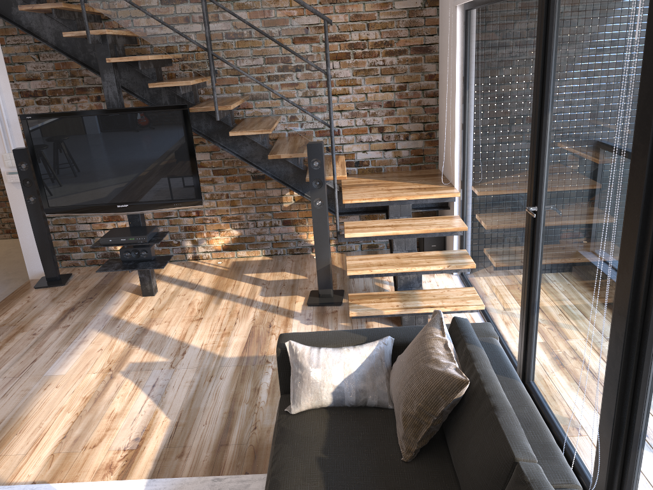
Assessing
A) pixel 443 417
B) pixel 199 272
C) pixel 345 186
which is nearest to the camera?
pixel 443 417

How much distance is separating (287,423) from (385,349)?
1.69 ft

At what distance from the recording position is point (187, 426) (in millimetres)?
2969

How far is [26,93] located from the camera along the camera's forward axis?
16.0 feet

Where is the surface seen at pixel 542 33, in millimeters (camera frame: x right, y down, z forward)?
(967, -984, 2527)

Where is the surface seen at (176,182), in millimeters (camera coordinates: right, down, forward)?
(-1103, -528, 4172)

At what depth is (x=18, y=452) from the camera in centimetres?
286

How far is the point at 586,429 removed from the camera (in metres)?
2.38

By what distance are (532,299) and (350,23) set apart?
289 cm

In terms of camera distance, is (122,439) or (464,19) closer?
(122,439)

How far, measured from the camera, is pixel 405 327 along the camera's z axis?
8.57 ft

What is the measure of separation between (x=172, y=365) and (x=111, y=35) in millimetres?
2389

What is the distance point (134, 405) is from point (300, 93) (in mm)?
2287

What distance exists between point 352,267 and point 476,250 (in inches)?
36.4

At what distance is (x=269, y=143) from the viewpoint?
4.63 meters

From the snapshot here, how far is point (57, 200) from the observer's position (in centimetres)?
423

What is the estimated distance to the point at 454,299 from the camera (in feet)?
12.4

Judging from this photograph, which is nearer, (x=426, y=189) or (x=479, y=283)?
(x=479, y=283)

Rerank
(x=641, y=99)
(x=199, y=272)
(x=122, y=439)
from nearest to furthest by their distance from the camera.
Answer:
(x=641, y=99) → (x=122, y=439) → (x=199, y=272)

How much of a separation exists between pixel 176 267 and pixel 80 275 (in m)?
0.87

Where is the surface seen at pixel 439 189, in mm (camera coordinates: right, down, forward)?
(871, -499, 4374)

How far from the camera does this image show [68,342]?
396cm
